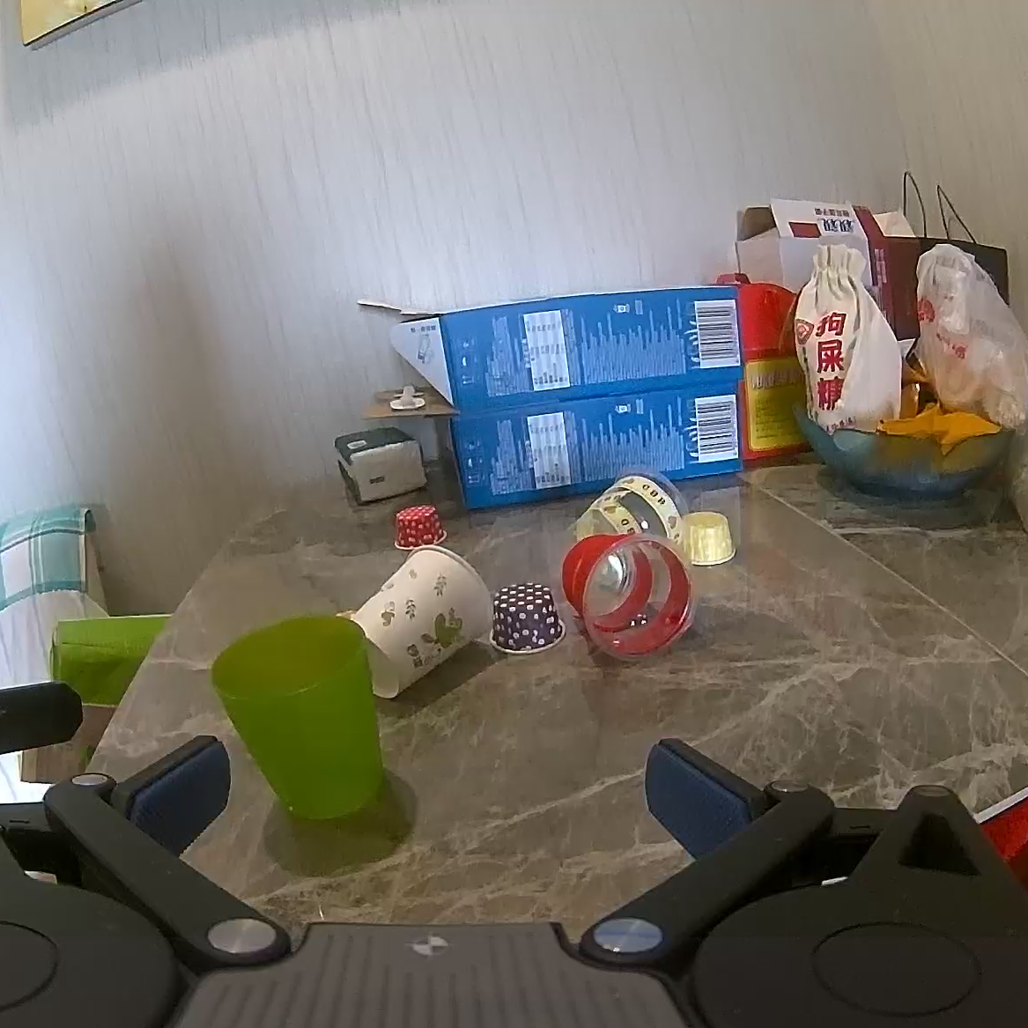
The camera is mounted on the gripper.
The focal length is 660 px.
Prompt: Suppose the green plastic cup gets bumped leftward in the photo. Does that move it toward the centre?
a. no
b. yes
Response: a

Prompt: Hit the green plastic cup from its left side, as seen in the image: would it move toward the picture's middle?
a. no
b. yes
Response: b

